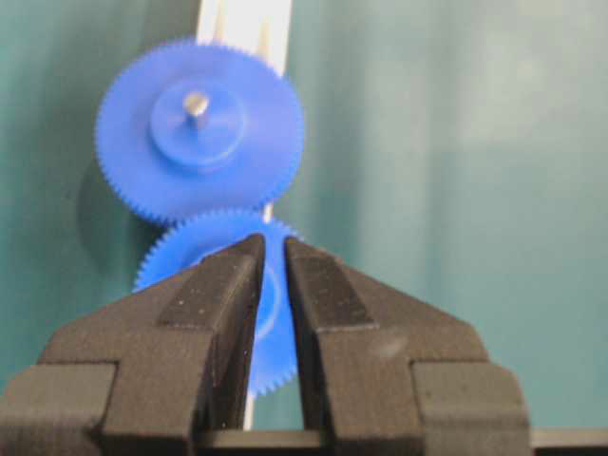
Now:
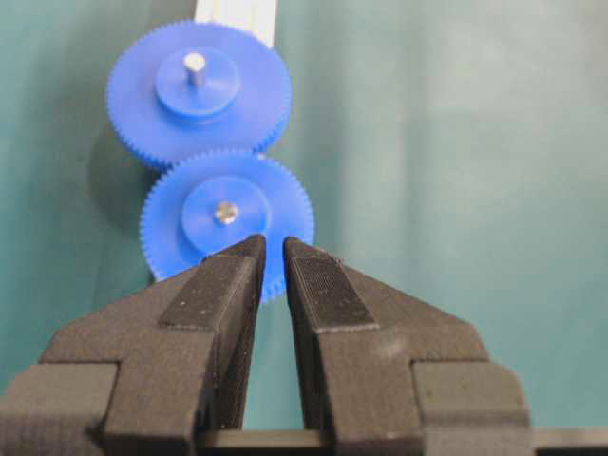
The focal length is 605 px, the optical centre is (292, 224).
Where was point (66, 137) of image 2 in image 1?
[51, 170]
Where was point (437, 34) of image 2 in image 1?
[466, 51]
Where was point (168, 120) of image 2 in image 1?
[165, 166]
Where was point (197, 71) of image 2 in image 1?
[197, 115]
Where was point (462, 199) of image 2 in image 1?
[491, 247]
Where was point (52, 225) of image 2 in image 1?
[37, 274]
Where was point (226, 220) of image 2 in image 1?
hidden
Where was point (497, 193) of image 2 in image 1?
[529, 240]
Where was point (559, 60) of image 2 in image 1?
[601, 83]
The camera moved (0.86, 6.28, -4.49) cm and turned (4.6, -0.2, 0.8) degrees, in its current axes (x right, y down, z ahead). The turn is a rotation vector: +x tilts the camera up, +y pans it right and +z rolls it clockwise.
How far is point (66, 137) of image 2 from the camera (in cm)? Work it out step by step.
Match in image 1: (51, 170)
Lens distortion: small
With the camera's turn undone = (51, 170) rotated by (-4.6, 0.2, -0.8) degrees = (54, 222)
Shift in y = 222 - 137 = 85 px
Pixels from centre = 222 - 224 = -2 px
Depth = (focal length * move down - pixels from centre * move ahead) / shift = (605 * 6.28 - (-2) * (-4.49)) / 85 = (3799.4 - 8.98) / 85 = 3790.42 / 85 = 44.6 cm
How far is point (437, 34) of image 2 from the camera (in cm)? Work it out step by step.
Match in image 1: (466, 51)
Lens distortion: small
With the camera's turn undone = (466, 51) rotated by (-4.6, 0.2, -0.8) degrees = (463, 100)
Shift in y = 100 - 34 = 66 px
Pixels from centre = 100 - 224 = -124 px
Depth = (focal length * move down - pixels from centre * move ahead) / shift = (605 * 6.28 - (-124) * (-4.49)) / 66 = (3799.4 - 556.76) / 66 = 3242.64 / 66 = 49.1 cm
